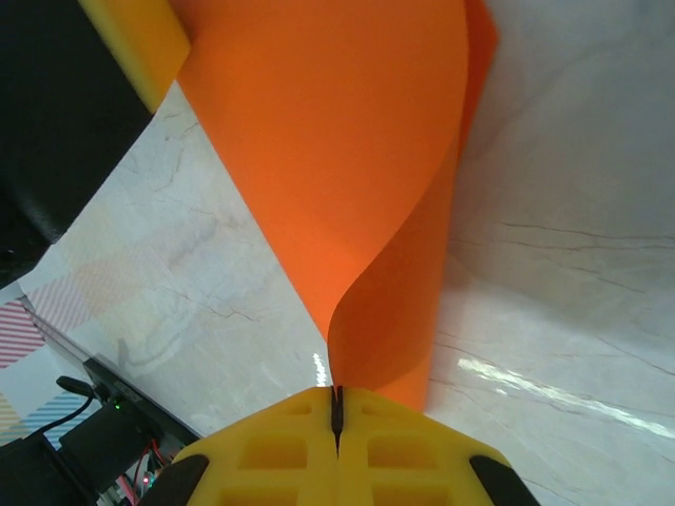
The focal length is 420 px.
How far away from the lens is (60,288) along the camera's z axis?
0.389m

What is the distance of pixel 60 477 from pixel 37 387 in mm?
351

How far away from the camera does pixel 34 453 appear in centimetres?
33.3

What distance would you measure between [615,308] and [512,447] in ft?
0.196

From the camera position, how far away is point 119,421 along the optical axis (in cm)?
37.8

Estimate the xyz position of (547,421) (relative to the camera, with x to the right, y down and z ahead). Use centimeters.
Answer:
(5.8, 4.5, 11.0)

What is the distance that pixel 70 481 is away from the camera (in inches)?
13.08

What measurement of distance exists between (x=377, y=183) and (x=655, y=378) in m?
0.075

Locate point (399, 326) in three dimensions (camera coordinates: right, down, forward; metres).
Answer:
(0.020, 0.021, 0.122)

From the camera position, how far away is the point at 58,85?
3.30 inches

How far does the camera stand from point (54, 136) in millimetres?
85

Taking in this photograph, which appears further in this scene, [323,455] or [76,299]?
[76,299]

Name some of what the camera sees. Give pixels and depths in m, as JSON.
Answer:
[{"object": "sheet", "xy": [338, 158], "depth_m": 0.110}]

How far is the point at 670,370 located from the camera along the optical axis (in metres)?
0.084

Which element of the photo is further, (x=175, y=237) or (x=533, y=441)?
(x=175, y=237)

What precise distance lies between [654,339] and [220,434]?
0.086 m

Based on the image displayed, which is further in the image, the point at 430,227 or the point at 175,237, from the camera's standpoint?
the point at 175,237

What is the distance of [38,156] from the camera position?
84 millimetres
